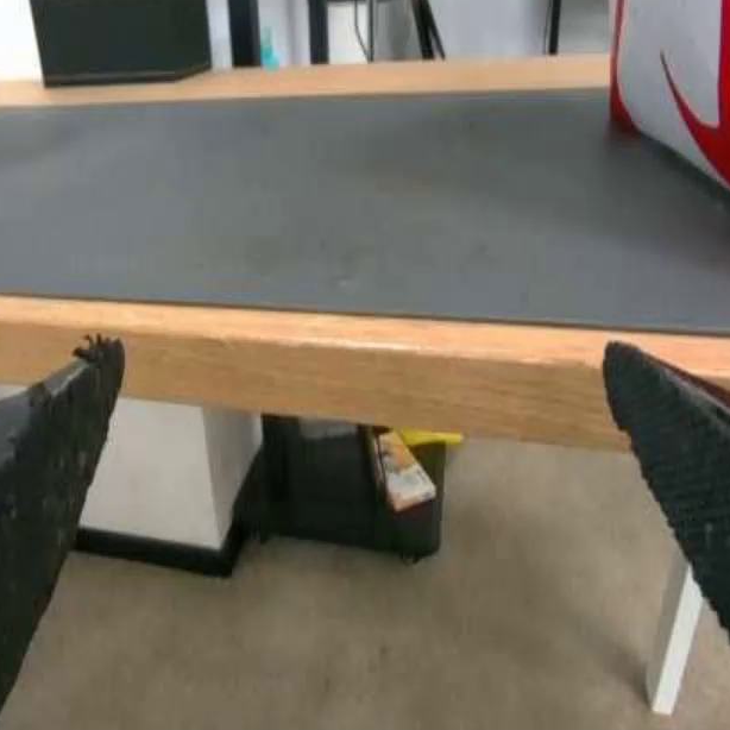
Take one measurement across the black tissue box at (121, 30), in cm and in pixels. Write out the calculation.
Physical size: about 22.4 cm
Endpoints: (36, 39), (207, 23)
Apparent size = sqrt((207 - 36)^2 + (39 - 23)^2) = 172 px
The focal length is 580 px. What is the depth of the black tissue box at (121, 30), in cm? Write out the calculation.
Depth = focal length * physical size / apparent size = 580 * 22.4 / 172 = 75.5 cm
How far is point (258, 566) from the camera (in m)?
1.216
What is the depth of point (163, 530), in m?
1.212
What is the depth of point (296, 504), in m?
1.253
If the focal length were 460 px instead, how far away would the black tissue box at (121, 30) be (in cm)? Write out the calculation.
Depth = focal length * physical size / apparent size = 460 * 22.4 / 172 = 59.9 cm
